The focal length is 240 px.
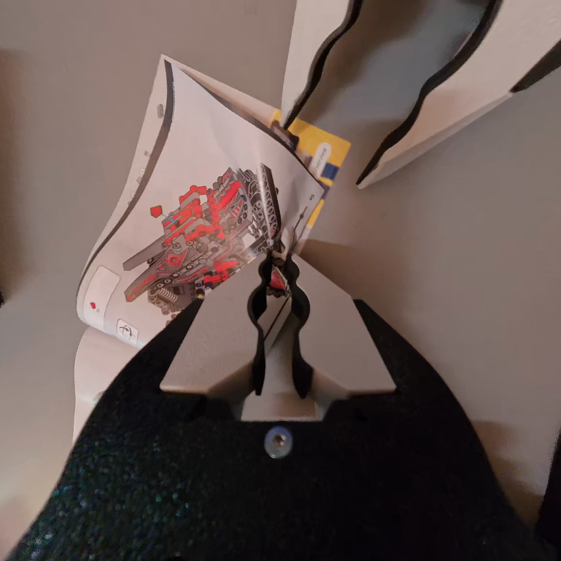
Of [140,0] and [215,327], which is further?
[140,0]

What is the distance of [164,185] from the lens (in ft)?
0.517

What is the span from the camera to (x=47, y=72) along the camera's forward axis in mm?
147

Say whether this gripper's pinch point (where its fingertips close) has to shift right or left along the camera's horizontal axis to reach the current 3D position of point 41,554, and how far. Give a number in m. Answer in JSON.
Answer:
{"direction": "left", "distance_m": 0.040}

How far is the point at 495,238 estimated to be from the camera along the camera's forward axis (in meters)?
0.153

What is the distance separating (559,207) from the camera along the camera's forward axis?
0.147 m

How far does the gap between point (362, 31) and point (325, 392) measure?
0.190m

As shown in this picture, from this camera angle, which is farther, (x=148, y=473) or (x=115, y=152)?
(x=115, y=152)

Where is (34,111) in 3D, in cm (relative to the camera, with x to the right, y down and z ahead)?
(-15.8, -10.9, 15.2)

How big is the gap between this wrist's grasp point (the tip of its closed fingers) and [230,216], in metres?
0.045

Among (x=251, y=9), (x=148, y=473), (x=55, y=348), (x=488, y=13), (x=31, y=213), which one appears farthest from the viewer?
(x=55, y=348)

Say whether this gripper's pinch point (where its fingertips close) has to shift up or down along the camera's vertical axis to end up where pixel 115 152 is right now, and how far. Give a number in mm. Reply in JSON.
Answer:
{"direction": "up", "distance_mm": 70}

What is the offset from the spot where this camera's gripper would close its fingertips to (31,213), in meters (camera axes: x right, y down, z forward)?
(-0.175, -0.033, 0.013)

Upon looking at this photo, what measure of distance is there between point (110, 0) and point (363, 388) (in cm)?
23.9

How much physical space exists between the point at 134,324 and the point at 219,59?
17.7 cm

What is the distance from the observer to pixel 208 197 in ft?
0.518

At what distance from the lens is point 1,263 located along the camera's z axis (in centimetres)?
17.5

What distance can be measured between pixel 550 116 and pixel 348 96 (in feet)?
0.386

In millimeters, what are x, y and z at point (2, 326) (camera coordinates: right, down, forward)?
(-219, 36, 186)

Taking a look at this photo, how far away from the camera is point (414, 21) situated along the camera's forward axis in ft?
0.432

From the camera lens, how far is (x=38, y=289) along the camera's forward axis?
0.178 metres

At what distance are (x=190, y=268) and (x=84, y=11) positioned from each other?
162 mm

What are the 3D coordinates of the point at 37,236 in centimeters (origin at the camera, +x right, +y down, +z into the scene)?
(-17.5, -3.2, 16.9)

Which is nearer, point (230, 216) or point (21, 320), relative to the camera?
point (230, 216)

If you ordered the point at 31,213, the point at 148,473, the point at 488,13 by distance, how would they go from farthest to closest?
the point at 31,213, the point at 488,13, the point at 148,473

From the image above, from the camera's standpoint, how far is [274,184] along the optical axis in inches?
5.74

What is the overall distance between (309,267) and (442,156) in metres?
0.113
